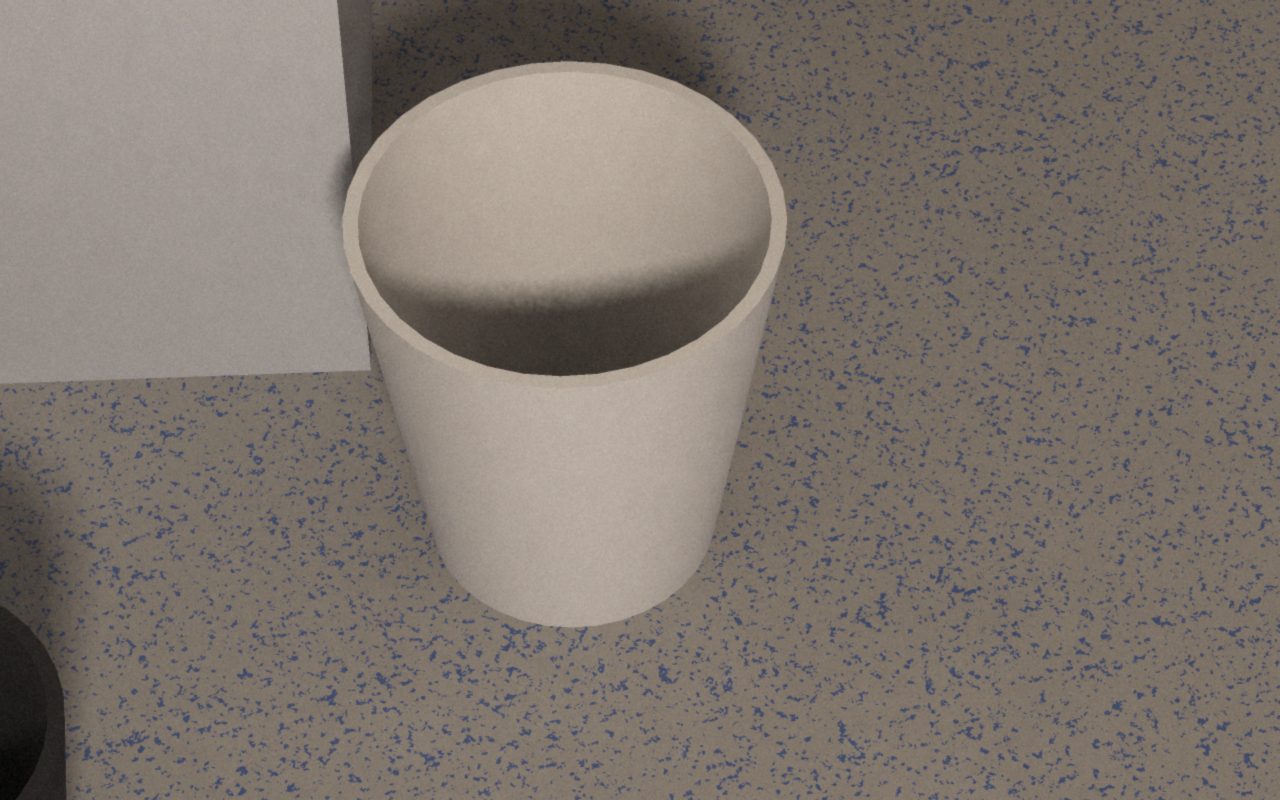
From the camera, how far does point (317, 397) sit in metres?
0.826

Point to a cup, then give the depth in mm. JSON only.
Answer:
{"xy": [567, 280], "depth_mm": 796}

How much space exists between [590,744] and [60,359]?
0.498ft

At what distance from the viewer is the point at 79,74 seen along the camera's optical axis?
0.757 meters

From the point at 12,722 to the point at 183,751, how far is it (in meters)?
0.078

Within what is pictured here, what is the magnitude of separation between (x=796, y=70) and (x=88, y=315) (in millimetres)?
184

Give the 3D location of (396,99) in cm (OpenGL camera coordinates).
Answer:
(-5.7, 7.0, -88.4)

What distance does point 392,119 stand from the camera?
880 millimetres

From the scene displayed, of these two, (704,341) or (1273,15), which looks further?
(1273,15)

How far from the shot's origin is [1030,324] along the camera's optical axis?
83.8cm

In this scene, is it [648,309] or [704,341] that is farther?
[648,309]

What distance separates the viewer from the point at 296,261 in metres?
0.802

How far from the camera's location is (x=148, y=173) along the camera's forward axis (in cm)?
78.0

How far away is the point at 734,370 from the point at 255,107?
0.116 meters

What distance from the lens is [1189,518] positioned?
0.803 meters

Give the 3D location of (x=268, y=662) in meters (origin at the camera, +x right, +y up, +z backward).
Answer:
(-0.077, -0.054, -0.780)

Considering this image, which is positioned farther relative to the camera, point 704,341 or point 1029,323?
point 1029,323

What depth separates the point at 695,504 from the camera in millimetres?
764
